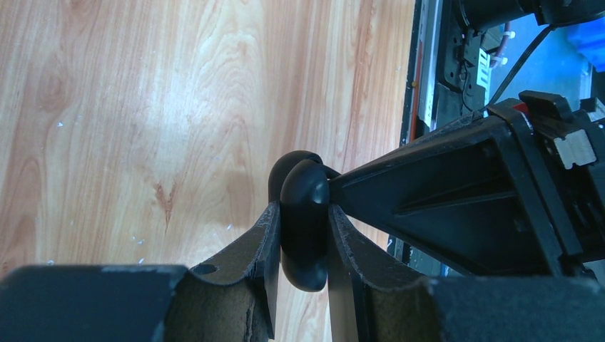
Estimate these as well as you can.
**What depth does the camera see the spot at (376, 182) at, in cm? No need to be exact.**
13 centimeters

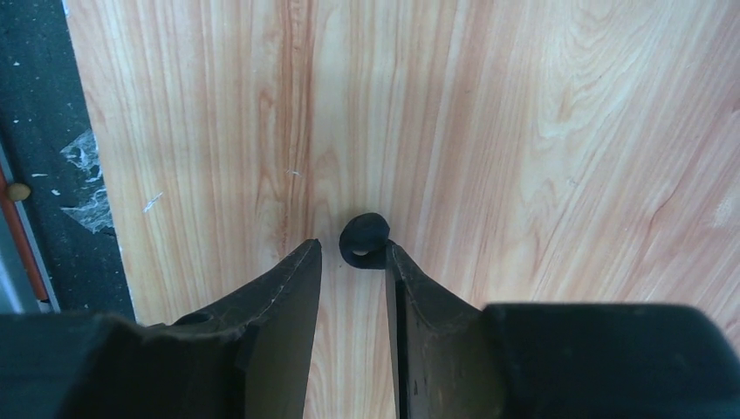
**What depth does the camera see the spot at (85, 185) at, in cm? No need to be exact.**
14 centimeters

